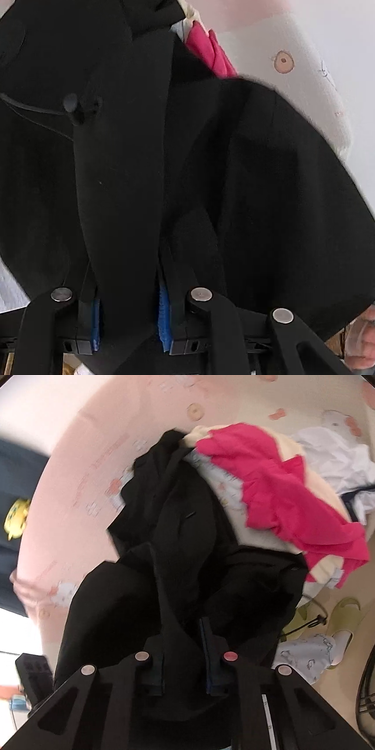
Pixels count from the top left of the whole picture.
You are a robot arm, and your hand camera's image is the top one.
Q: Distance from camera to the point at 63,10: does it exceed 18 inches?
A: Nope
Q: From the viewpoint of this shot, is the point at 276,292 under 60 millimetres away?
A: Nope
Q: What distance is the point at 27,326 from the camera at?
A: 5.7 centimetres
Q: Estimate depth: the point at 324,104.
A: 57.2 centimetres
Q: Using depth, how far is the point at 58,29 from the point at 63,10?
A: 2.3 centimetres
